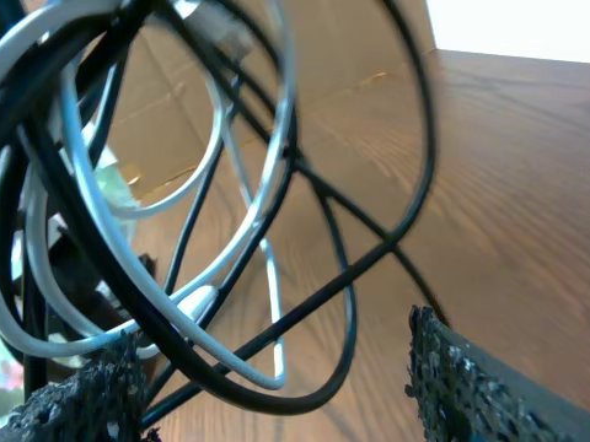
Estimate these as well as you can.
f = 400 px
The segment joining the surface at (535, 219) and the surface at (262, 357) has a length of 30.2cm.
The actual distance between the surface at (361, 283) and the surface at (205, 133) is close to 64.7cm.
Of the surface at (220, 413) and the surface at (361, 283), the one nearer the lens is the surface at (220, 413).
Checking the surface at (205, 133) against the surface at (535, 219), the farther from the camera turns out to be the surface at (205, 133).
The range from the camera to the surface at (401, 305) is 38.5cm.
The distance from the camera to the surface at (459, 263) comes out to 40.1cm.
